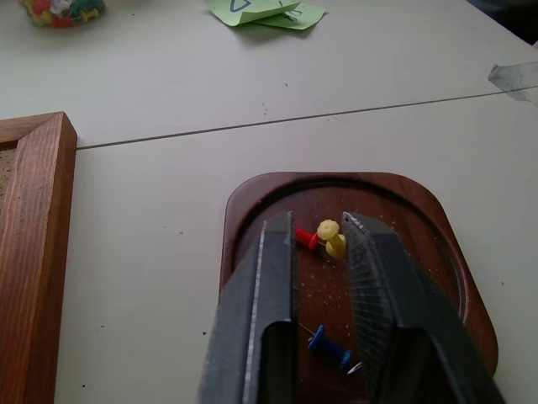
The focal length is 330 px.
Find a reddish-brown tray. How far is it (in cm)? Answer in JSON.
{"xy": [316, 197], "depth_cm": 15.7}
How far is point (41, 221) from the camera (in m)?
0.13
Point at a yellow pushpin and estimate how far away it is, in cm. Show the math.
Position in the image: (328, 229)
Edge pixels: (323, 221), (342, 256)
Size in pixels = √((342 − 323)² + (256 − 221)²) = 40 px
Physical size ≈ 1.6 cm
Depth = focal length × physical size ÷ size in pixels = 330 × 1.6 ÷ 40 = 13.2 cm
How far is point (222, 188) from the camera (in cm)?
17.0
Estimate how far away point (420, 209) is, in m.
0.15
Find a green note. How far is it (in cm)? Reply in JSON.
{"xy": [303, 16], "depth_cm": 29.5}
